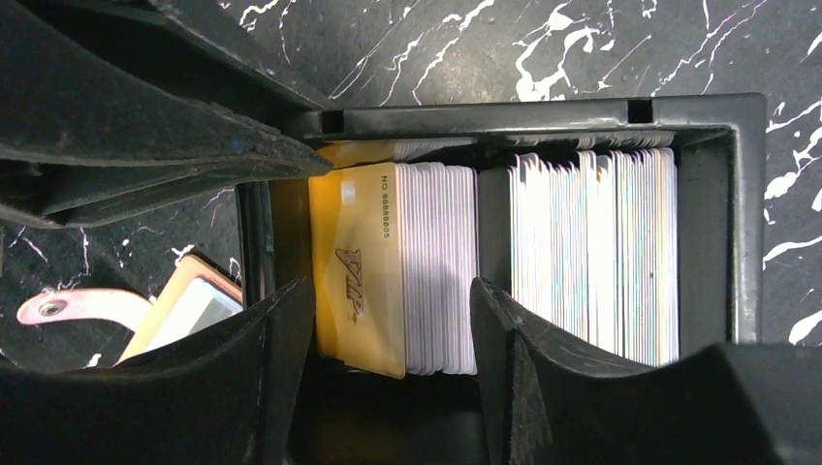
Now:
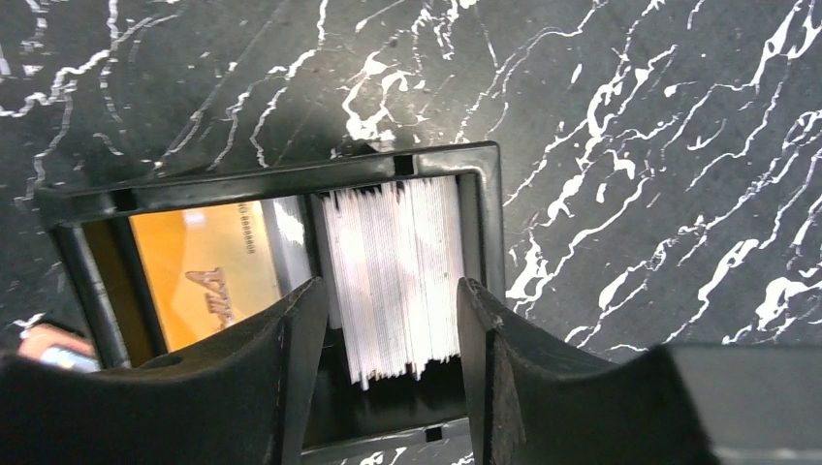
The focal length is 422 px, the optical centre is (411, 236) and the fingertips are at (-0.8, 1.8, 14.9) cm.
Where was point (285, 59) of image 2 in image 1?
[462, 7]
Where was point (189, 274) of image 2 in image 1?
[337, 251]
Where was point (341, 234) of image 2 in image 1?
[525, 214]
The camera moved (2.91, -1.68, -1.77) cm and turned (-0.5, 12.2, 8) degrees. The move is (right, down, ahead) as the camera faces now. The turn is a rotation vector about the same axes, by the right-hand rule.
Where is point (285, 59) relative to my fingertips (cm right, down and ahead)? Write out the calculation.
Match in image 1: (462, 7)
Lens distortion: small
Corrected for the turn = (462, 7) rotated by (0.5, -12.2, -8) degrees = (339, 2)
Parallax in y = 2 - 59 = -57 px
Pixels from centre = 2 - 236 = -234 px
Depth = (focal length * move down - pixels from centre * move ahead) / parallax = (422 * (-1.68) - (-234) * (-1.77)) / (-57) = (-708.96 - 414.18) / (-57) = -1123.14 / (-57) = 19.7 cm
Right of the camera = (x - centre x) * depth / focal length = (285 - 411) * 19.7 / 422 = -5.9 cm
Down from the camera = (y - centre y) * depth / focal length = (59 - 236) * 19.7 / 422 = -8.3 cm
Offset = (right, down, depth) - fingertips = (-5.9, -8.3, 19.7) - (-0.8, 1.8, 14.9) = (-5.1, -10.1, 4.8) cm
Between the fingers? no
